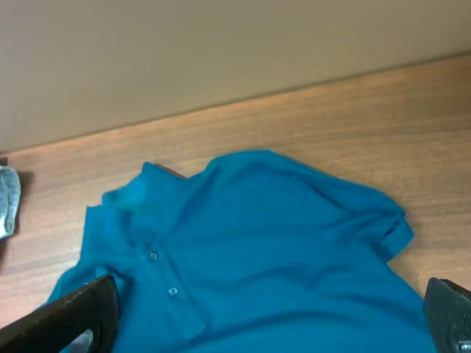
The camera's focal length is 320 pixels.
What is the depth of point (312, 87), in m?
0.527
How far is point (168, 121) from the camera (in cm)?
56.6
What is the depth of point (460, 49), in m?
0.480
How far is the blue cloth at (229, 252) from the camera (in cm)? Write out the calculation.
Real size ≈ 45.8 cm
Opposite edges: (81, 252), (399, 252)
Size in the image = 399 − 81 = 318 px
Distance from the camera = focal length × real size / size in the image = 320 × 45.8 / 318 = 46.1 cm
